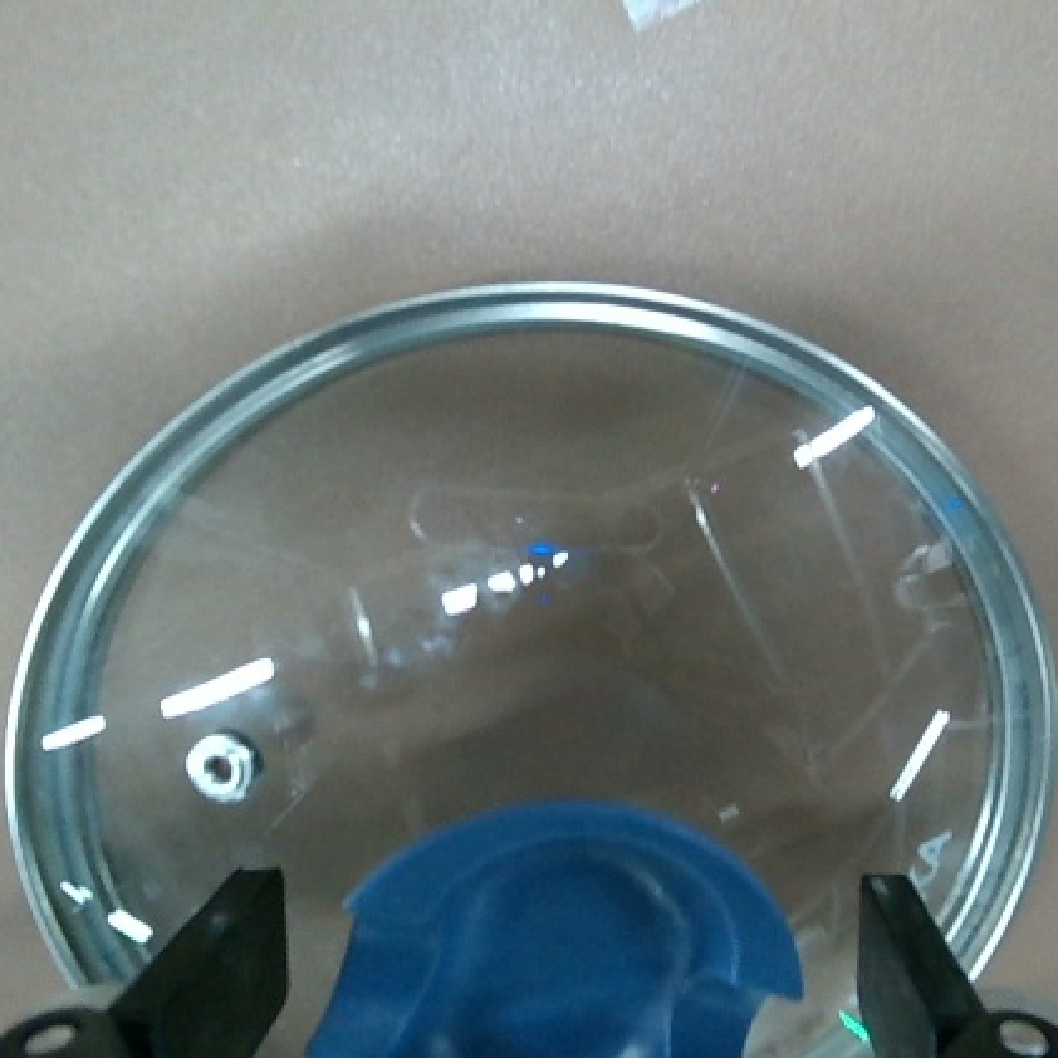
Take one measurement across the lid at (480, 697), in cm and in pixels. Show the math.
Physical size ≈ 17.6 cm
Edges: (16, 695), (1054, 700)
Apparent size = √((1054 - 16)² + (700 - 695)²) = 1038 px
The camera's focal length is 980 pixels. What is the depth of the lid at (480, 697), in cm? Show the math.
Distance = focal length · physical size / apparent size = 980 · 17.6 / 1038 = 16.6 cm
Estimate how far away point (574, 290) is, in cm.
15.0
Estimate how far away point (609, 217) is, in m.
0.148
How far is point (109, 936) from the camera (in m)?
0.168
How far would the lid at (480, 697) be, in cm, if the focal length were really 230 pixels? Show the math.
Distance = focal length · physical size / apparent size = 230 · 17.6 / 1038 = 3.9 cm
